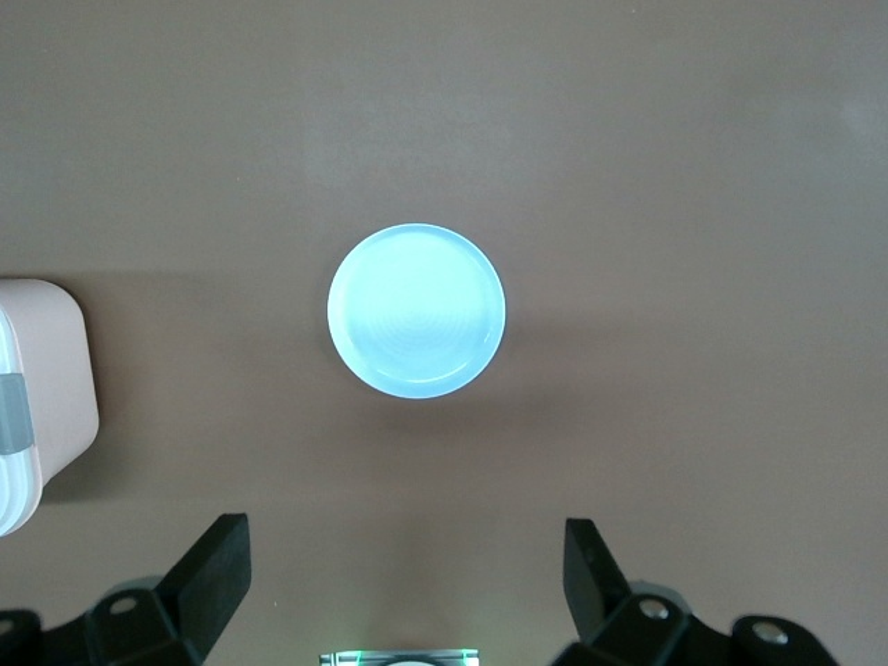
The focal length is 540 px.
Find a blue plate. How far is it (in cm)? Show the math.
Pixel: (415, 311)
Edge pixels: (328, 311), (505, 311)
Apparent size = 505 − 328 = 177 px
Actual size ≈ 18.6 cm
Depth = focal length × actual size ÷ apparent size = 540 × 18.6 ÷ 177 = 56.7 cm
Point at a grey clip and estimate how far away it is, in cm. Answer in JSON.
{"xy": [14, 415], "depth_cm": 42.9}
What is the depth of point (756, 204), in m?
0.564
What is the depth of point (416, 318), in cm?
57.5
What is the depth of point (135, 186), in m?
0.544
